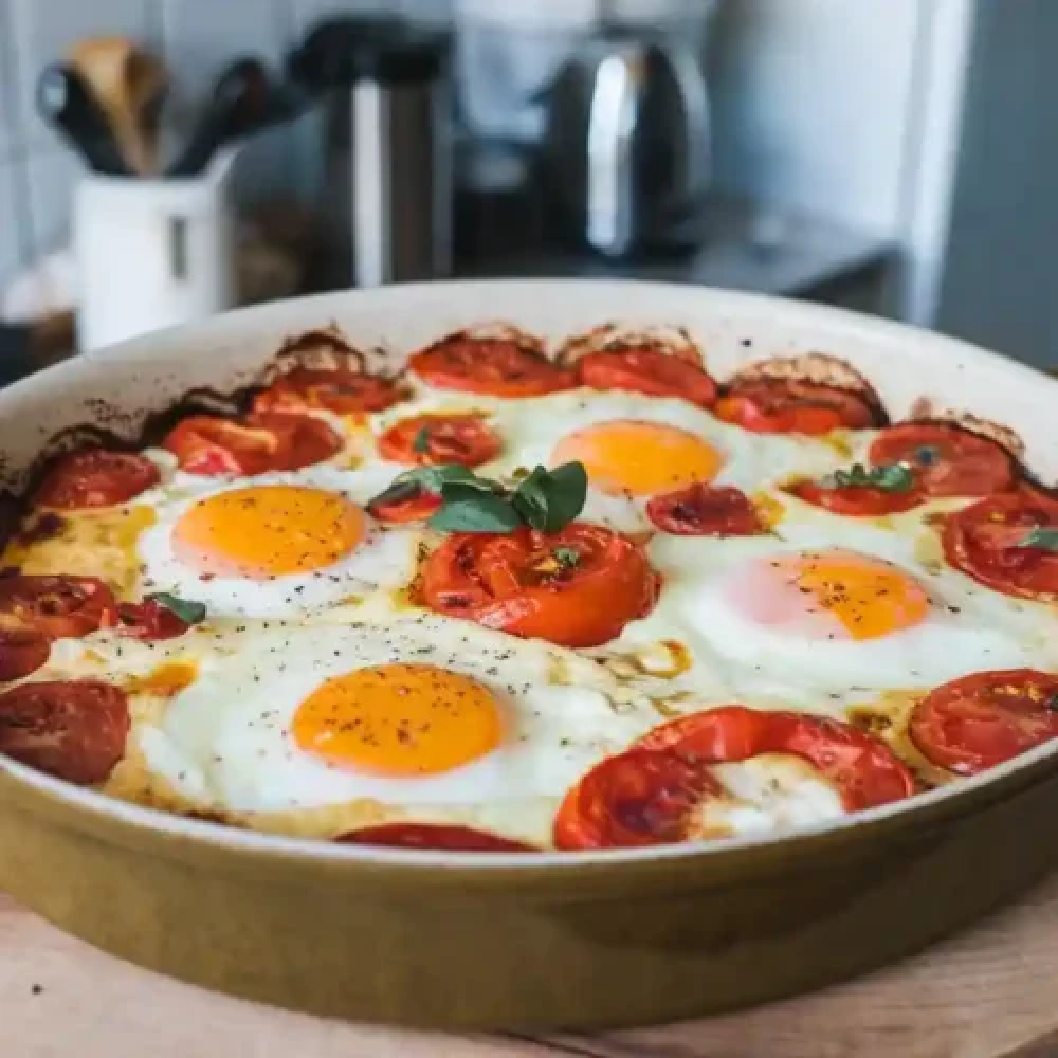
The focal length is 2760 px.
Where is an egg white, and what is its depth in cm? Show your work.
Pixel: (295, 663)
Edges: (134, 735), (650, 709)
Apparent size = √((650 − 134)² + (735 − 709)²) = 517 px
Physical size ≈ 11.3 cm
Depth = focal length × physical size / apparent size = 2760 × 11.3 / 517 = 60.3 cm
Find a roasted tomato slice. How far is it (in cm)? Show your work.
Pixel: (686, 777)
Edges: (563, 803), (881, 743)
Apparent size = √((881 − 563)² + (803 − 743)²) = 324 px
Physical size ≈ 6.8 cm
Depth = focal length × physical size / apparent size = 2760 × 6.8 / 324 = 57.9 cm
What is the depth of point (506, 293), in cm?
77.7
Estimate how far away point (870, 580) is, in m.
0.656
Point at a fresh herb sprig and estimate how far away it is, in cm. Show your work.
Pixel: (494, 498)
Edges: (377, 496), (582, 500)
Apparent size = √((582 − 377)² + (500 − 496)²) = 205 px
Physical size ≈ 4.8 cm
Depth = focal length × physical size / apparent size = 2760 × 4.8 / 205 = 64.6 cm
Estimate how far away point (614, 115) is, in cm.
99.1
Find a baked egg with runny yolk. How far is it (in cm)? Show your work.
Pixel: (276, 546)
Edges: (138, 551), (420, 538)
Apparent size = √((420 − 138)² + (551 − 538)²) = 282 px
Physical size ≈ 6.8 cm
Depth = focal length × physical size / apparent size = 2760 × 6.8 / 282 = 66.6 cm
